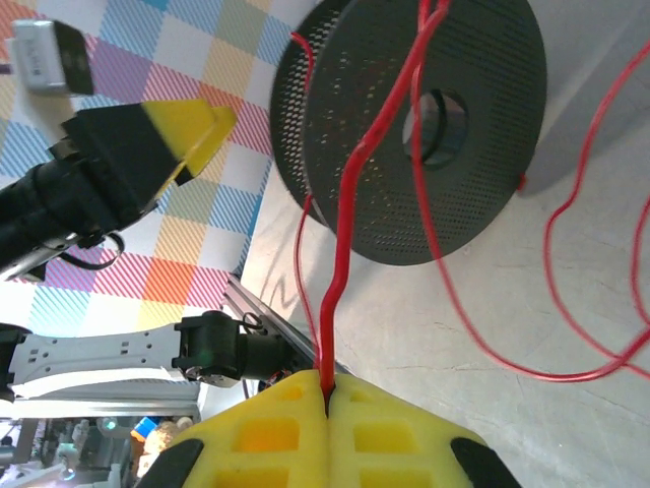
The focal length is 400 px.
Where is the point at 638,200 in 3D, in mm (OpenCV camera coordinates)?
(201, -28, 249)

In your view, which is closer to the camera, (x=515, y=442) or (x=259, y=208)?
(x=515, y=442)

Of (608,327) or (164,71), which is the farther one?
(164,71)

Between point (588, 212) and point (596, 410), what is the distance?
128 millimetres

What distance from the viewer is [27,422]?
863mm

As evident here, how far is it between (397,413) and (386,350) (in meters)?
0.352

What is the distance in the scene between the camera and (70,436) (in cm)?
114.3

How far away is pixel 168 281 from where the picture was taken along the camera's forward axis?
2.634ft

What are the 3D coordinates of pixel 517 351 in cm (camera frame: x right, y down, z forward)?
(14.6, 7.8, 29.4)

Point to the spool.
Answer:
[406, 132]

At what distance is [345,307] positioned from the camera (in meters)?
0.486

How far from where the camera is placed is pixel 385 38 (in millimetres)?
188

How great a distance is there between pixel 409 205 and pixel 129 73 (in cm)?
65.0

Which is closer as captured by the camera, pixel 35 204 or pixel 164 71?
pixel 35 204

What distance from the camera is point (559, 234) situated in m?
0.287

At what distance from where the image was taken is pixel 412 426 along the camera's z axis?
68 millimetres

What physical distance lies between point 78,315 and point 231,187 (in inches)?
14.76

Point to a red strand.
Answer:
(340,254)

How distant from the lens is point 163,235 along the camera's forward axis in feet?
2.558
